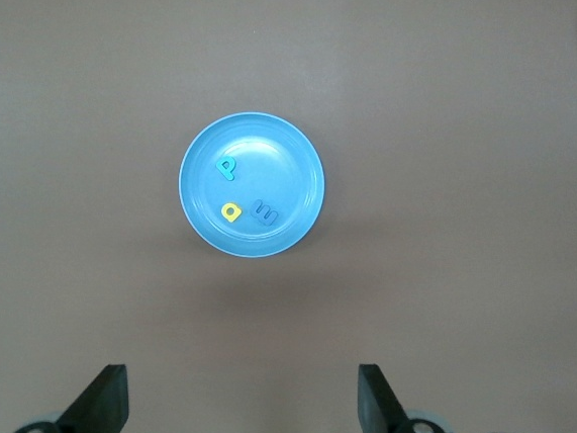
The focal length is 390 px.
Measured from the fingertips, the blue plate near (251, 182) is 15.9 inches away.
